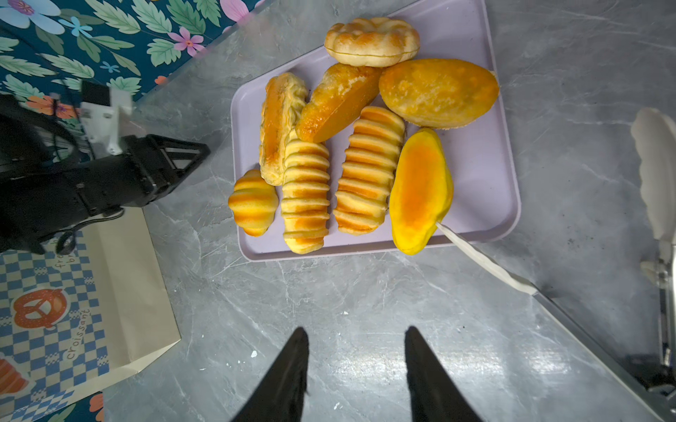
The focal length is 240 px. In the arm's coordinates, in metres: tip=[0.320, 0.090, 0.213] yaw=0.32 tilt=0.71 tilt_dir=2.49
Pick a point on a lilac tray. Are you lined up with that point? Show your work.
Lilac tray: at (449, 22)
Where the gripper would land if lowered straight down: (427, 266)
Offset right in the picture ≈ 0.034 m
Offset up in the picture ≈ 0.269 m
Picture right, in the arm's axes = (cos(yaw), sin(yaw)) = (cos(0.32), sin(0.32)) = (0.949, 0.315)
Picture up, in the arm's axes = (-sin(yaw), cos(yaw)) = (-0.315, 0.949)
Move = offset right × picture right + offset up × picture up = 0.034 × (0.949, 0.315) + 0.269 × (-0.315, 0.949) = (-0.052, 0.266) m
New position = tip + move = (0.320, 0.090) + (-0.052, 0.266) = (0.268, 0.356) m
Length of the move = √((-0.052)² + 0.266²) = 0.271 m
Lined up (within 0.02 m)? 0.271 ≥ 0.02, so no
